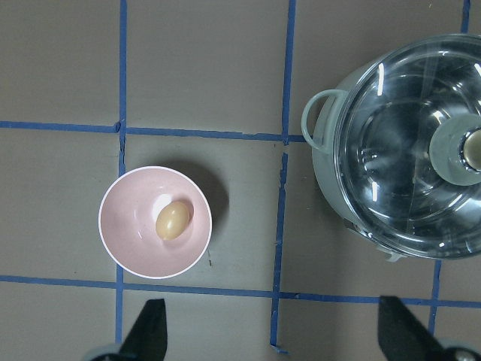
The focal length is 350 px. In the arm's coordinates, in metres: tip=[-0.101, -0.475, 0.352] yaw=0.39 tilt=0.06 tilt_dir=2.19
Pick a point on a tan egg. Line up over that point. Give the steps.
Tan egg: pixel (173, 219)
Spot straight below the gripper: (256, 207)
Offset right in the picture ≈ -0.118 m
Offset up in the picture ≈ -0.010 m
Picture right, in the arm's axes = (cos(yaw), sin(yaw)) = (cos(0.39), sin(0.39)) = (0.925, 0.380)
Picture up, in the arm's axes = (-sin(yaw), cos(yaw)) = (-0.380, 0.925)
Move = offset right × picture right + offset up × picture up = -0.118 × (0.925, 0.380) + (-0.010) × (-0.380, 0.925) = (-0.105, -0.054) m
New position = tip + move = (-0.101, -0.475) + (-0.105, -0.054) = (-0.206, -0.529) m
Length of the move = √((-0.105)² + (-0.054)²) = 0.118 m
Lined up already (within 0.02 m)? 0.118 ≥ 0.02, so no
